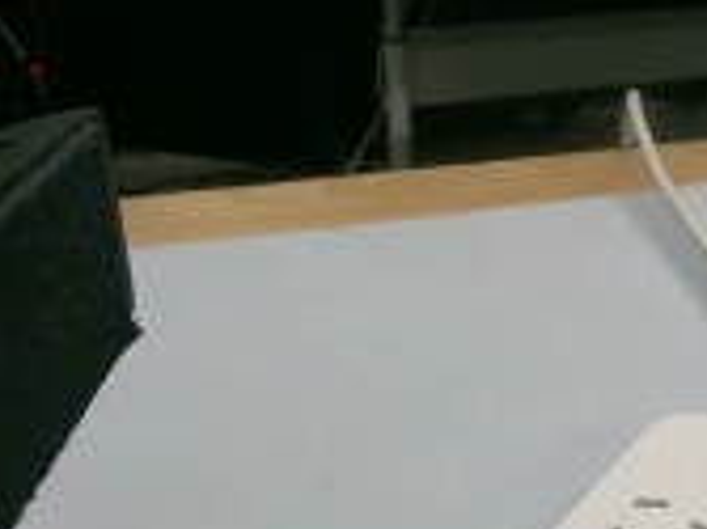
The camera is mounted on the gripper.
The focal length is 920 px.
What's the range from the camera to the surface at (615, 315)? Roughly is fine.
34 cm
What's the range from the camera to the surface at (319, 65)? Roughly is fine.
198 cm
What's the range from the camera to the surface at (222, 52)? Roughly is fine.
198 cm
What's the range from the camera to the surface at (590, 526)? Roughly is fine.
21 cm
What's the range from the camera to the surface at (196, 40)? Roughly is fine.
197 cm
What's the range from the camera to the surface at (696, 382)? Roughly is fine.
30 cm
